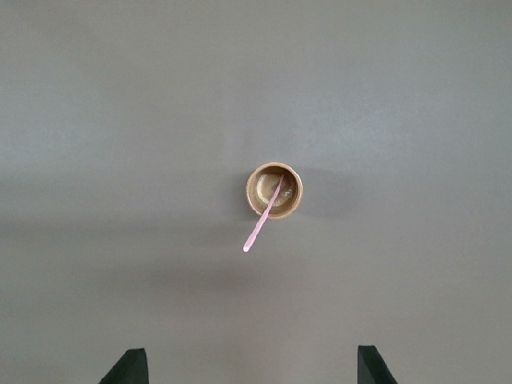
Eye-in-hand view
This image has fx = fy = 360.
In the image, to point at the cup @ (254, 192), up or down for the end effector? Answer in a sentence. Shift up.
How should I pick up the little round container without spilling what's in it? Grip its sides and keep it upright
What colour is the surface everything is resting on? The surface is grey.
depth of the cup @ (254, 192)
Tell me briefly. Estimated at 56.6 cm.
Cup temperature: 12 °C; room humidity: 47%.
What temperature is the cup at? The cup is at 12 °C.
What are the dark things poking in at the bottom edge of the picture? The gripper's fingertips
